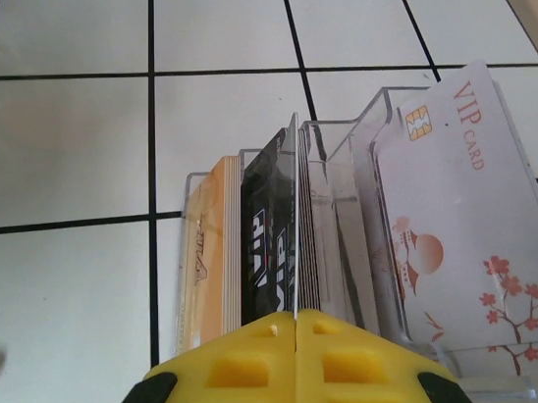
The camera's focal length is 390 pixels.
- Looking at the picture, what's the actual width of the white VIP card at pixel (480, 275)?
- Roughly 4.3 cm.
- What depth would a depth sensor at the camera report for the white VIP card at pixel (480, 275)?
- Roughly 10.9 cm.
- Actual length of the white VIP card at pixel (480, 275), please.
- Roughly 8.4 cm.
